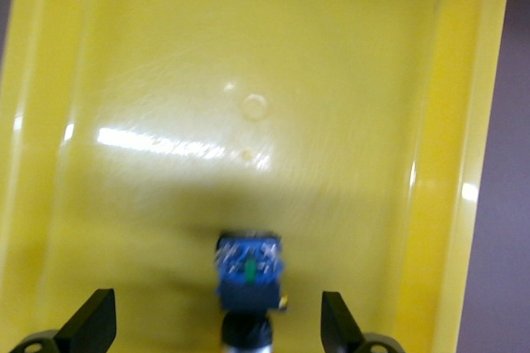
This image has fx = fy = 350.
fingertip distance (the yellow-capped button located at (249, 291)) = 3 cm.
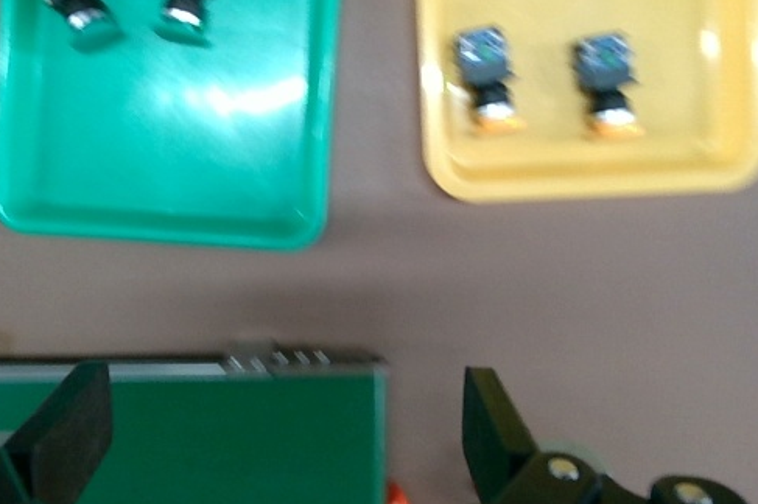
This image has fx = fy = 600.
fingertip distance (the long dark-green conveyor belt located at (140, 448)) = 31 cm.
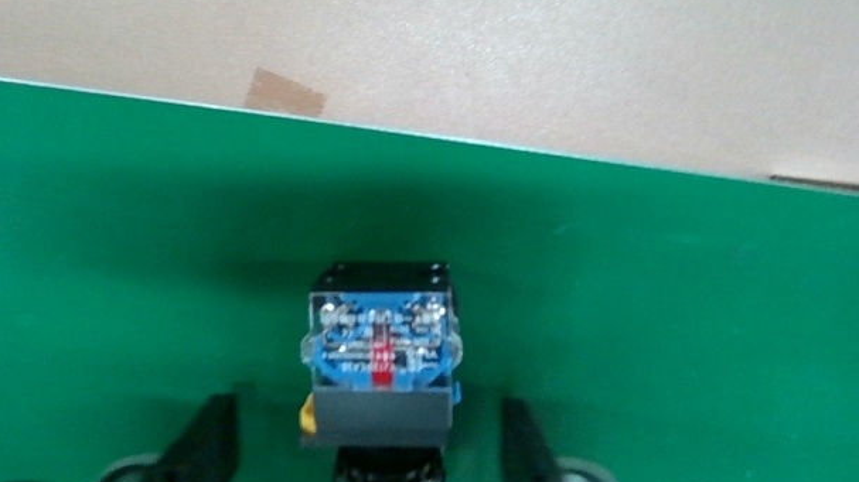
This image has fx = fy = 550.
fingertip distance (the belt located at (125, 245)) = 9 cm.
